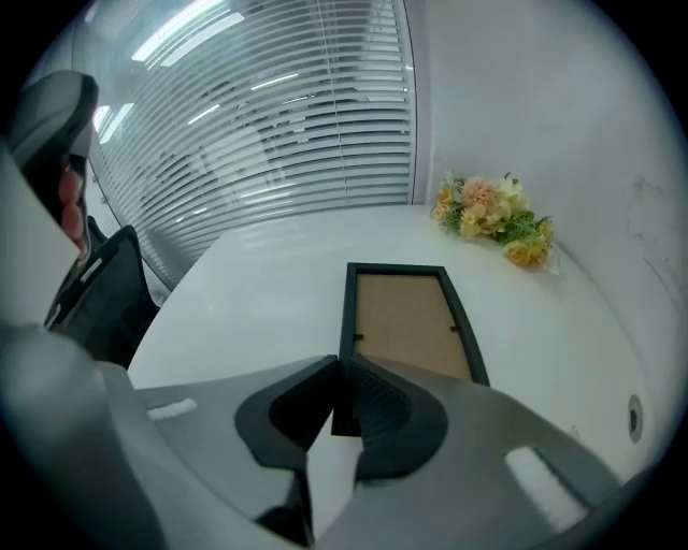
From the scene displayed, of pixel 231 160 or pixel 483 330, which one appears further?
pixel 231 160

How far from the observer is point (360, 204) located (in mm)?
384

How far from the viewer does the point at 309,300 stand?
0.18 meters

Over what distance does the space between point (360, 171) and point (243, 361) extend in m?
0.40

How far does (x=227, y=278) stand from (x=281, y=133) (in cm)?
31.4

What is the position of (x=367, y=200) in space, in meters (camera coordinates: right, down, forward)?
(0.059, -0.177, 0.377)

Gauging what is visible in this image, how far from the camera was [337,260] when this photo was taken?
0.749 ft

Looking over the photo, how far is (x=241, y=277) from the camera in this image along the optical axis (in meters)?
0.23

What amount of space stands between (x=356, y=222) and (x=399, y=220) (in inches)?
3.29

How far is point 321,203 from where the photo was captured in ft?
1.25

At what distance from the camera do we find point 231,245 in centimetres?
32.3

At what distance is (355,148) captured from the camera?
299 mm

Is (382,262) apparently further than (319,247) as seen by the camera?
No

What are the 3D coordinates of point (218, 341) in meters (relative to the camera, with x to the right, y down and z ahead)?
(-0.146, 0.081, 0.154)

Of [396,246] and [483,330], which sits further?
[396,246]

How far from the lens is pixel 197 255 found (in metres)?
0.47

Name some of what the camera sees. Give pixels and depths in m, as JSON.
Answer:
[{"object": "white table", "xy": [247, 290], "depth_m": 0.209}]
